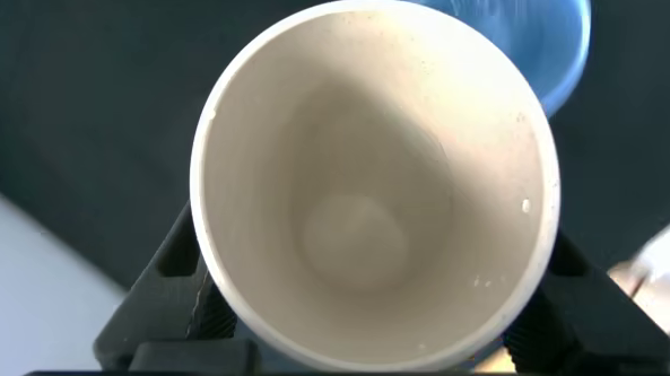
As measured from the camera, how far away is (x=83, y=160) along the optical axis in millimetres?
375

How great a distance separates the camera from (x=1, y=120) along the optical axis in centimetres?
39.4

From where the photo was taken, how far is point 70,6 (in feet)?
1.04

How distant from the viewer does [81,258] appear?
42.6 cm

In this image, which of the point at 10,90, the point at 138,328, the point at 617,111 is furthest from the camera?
the point at 10,90

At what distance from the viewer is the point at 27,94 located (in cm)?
37.0

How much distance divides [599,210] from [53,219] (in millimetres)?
543

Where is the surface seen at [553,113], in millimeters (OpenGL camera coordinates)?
(143, 49, -242)

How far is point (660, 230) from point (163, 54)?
0.40m

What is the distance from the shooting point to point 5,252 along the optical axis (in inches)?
16.00

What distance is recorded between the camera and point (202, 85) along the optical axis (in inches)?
12.05

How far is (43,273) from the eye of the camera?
0.41 meters

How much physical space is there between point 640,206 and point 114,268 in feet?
1.62

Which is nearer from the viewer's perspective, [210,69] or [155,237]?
[210,69]

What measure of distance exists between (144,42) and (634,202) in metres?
0.40

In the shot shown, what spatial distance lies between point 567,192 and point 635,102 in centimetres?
6.8

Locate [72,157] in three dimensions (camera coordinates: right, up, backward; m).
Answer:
(-0.281, 0.033, -0.378)

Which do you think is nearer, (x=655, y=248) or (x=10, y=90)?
(x=655, y=248)

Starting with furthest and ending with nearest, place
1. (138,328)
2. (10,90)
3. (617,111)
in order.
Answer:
(10,90), (617,111), (138,328)

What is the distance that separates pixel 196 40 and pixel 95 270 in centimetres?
30.8

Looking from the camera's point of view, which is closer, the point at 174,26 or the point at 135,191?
the point at 174,26

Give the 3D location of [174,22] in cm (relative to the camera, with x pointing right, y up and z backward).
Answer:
(-13.3, 13.8, -29.4)

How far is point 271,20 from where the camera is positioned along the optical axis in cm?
27.2
